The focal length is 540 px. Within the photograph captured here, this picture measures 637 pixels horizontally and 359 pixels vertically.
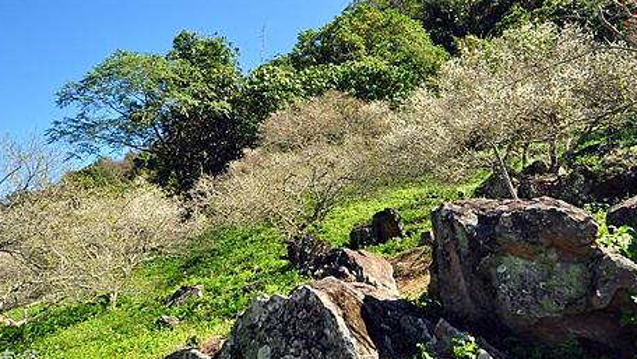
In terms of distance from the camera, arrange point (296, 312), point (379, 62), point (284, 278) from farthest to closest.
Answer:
point (379, 62), point (284, 278), point (296, 312)

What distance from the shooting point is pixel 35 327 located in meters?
19.1

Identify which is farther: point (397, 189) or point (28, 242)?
point (397, 189)

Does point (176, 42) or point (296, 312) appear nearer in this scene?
point (296, 312)

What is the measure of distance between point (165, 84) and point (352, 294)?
39.3m

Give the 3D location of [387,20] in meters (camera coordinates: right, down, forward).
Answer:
(6.43, -14.81, 49.21)

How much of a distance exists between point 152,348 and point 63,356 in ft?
8.68

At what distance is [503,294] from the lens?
5.46m

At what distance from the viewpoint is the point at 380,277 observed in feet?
36.3

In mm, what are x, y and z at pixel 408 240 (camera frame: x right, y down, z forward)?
(2928, 1990, 17348)

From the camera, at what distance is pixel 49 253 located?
599 inches

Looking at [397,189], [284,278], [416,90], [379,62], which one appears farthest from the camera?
[379,62]

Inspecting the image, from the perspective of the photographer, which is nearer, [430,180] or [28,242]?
[28,242]

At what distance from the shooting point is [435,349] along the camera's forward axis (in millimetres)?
5259

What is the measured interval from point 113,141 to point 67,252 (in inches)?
1076

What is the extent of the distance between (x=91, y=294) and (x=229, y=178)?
16.8 m

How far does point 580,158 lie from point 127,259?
18.7 meters

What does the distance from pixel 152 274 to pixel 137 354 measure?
1483 cm

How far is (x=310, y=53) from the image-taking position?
50191 millimetres

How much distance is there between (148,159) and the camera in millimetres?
44067

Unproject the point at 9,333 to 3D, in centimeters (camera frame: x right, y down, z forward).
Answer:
(-1016, 505, 1867)

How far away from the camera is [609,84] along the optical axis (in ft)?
46.2

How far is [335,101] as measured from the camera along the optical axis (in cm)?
3439
